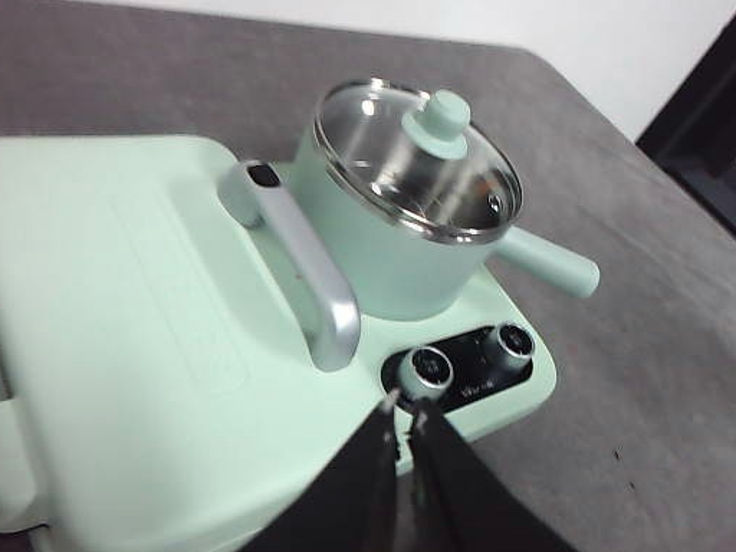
From the lens, pixel x=121, y=275 is about 13.7 inches away.
By my estimate, pixel x=302, y=371 is 13.8 inches from the camera.
Of pixel x=437, y=32 and pixel x=309, y=285, nearest the camera position is pixel x=309, y=285.
The range from the camera to pixel x=716, y=10 is 53.2 inches.
Relative to the camera, pixel x=61, y=337 sits at a depth of 12.3 inches.
The distance between the camera and pixel x=337, y=157 comes out to 15.7 inches.
In the real scene, pixel x=309, y=285 and pixel x=437, y=32 are separated by 29.3 inches, point to point.
